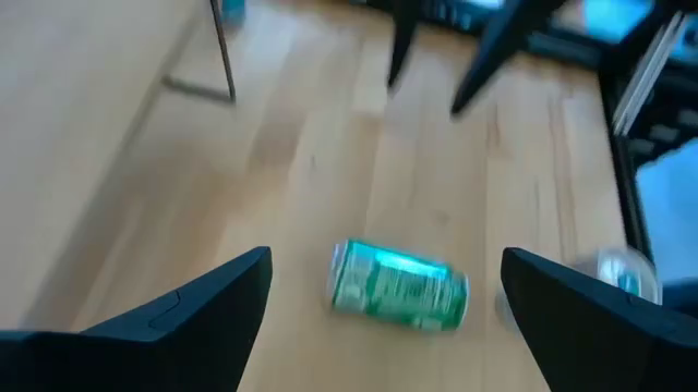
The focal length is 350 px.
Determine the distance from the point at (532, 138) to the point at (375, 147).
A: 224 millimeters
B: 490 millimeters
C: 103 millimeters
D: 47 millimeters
A
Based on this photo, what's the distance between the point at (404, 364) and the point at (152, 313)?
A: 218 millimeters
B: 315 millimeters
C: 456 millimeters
B
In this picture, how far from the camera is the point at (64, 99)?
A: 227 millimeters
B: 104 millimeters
A
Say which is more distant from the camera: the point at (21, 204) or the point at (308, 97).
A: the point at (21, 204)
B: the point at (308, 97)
B
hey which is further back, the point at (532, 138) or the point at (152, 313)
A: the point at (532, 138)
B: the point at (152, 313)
A
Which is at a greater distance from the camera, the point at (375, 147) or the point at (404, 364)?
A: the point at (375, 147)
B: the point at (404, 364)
A
